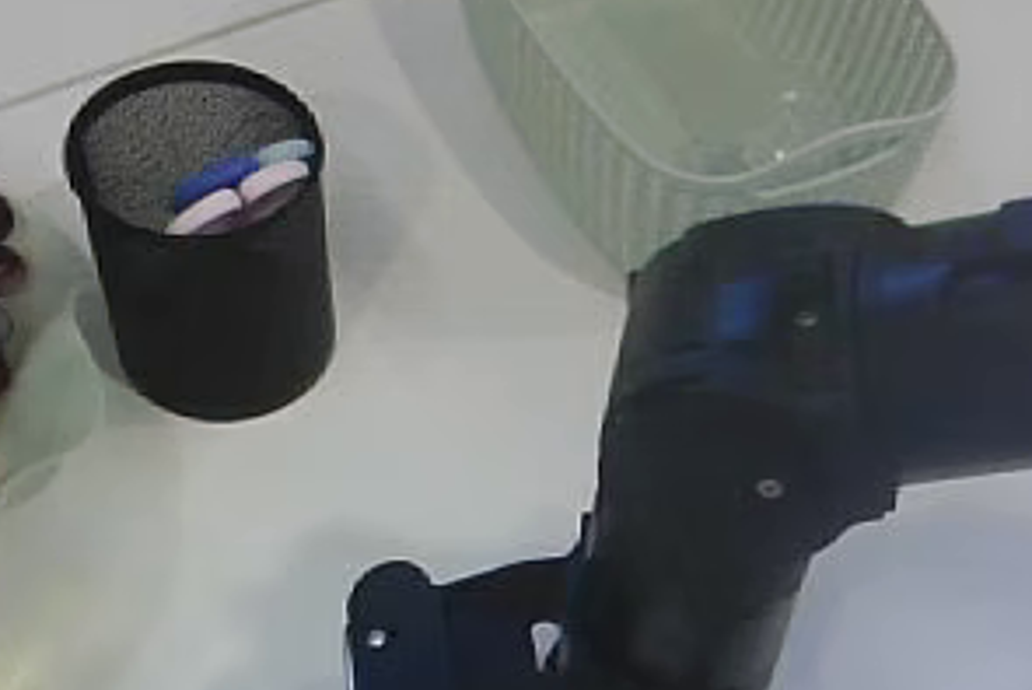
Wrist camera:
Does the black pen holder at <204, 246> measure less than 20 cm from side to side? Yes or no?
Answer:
yes
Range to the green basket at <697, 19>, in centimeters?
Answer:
about 80 cm
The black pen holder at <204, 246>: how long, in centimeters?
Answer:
about 13 cm
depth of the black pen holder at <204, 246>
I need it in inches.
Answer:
about 22 in
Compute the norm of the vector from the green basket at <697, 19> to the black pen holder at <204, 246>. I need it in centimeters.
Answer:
about 32 cm
